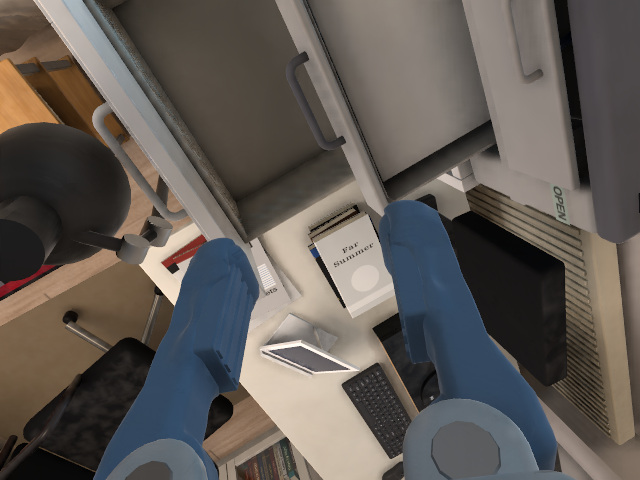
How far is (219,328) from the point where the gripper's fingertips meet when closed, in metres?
0.038

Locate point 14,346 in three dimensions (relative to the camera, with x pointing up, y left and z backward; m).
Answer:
(-0.423, 1.215, -1.663)

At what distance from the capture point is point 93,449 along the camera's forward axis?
53.92 inches

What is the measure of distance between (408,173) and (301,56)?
16.9cm

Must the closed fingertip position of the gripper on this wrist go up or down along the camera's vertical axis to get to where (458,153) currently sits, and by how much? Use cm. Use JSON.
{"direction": "up", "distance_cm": 9.4}

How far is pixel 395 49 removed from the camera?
1.255 ft

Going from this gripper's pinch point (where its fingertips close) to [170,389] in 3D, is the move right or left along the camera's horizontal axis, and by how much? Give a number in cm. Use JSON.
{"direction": "left", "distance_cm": 2.9}

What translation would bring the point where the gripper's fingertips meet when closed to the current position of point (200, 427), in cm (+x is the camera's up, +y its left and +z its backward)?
(-3.5, 2.4, 3.6)

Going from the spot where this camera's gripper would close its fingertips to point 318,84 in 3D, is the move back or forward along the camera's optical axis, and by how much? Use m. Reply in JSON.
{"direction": "forward", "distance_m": 0.247}

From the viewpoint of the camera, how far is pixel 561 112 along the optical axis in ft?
0.973

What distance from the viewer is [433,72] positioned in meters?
0.402

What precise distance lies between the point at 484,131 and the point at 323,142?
188mm

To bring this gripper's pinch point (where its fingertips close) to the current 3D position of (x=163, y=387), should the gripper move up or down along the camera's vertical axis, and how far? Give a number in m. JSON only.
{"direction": "down", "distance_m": 0.026}

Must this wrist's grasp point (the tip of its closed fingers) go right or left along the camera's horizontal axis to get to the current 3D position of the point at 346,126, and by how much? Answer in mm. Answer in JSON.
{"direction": "right", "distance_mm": 24}

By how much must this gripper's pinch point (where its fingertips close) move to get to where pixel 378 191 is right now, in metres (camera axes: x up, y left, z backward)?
(0.050, -0.057, -0.274)

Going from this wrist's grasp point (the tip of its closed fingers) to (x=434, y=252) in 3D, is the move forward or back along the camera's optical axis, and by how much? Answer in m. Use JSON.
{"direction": "back", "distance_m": 0.024}

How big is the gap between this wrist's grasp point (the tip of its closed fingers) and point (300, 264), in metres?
0.957

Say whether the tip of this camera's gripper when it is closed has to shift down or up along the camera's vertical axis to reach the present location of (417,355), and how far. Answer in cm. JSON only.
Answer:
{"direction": "down", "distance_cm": 2.1}

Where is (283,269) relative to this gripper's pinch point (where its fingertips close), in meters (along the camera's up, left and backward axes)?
(-0.071, 0.092, -0.946)
